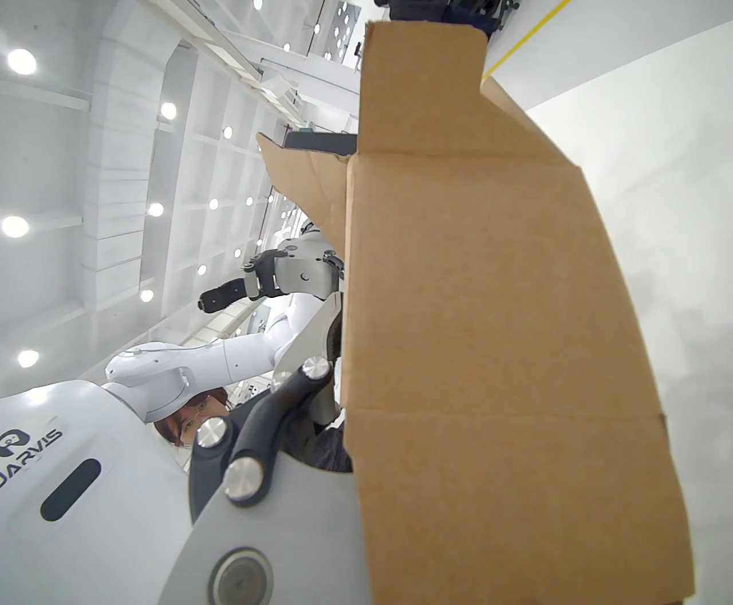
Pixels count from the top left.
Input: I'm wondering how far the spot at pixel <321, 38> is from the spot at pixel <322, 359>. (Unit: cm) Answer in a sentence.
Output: That's roughly 756 cm.
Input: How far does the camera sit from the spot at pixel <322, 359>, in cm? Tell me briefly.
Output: 9 cm from the camera.
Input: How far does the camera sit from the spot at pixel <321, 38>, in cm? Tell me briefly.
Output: Roughly 546 cm.
